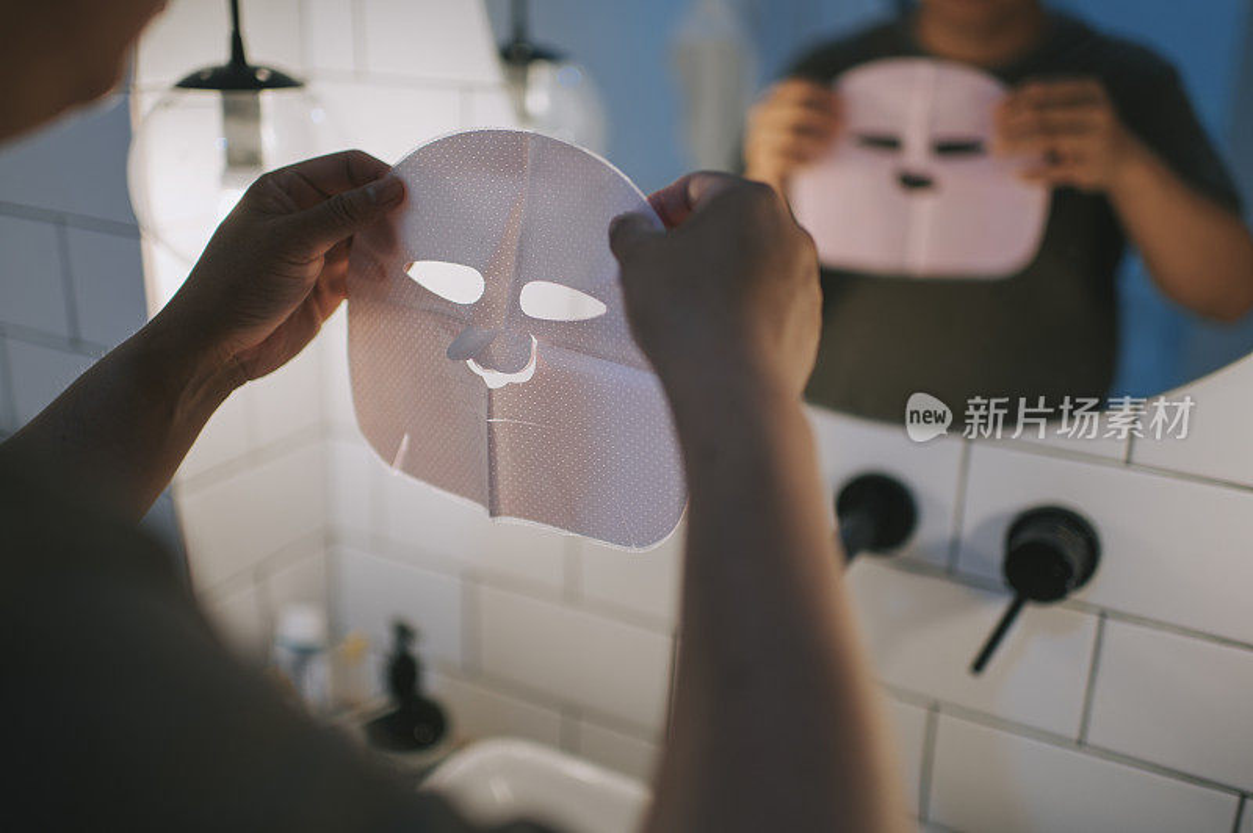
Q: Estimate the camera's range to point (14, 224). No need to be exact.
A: About 113 centimeters.
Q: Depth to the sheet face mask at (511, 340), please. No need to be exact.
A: About 84 centimeters.
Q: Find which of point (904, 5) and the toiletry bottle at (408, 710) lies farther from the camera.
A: The toiletry bottle at (408, 710).
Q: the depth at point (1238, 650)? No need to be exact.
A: About 100 centimeters.
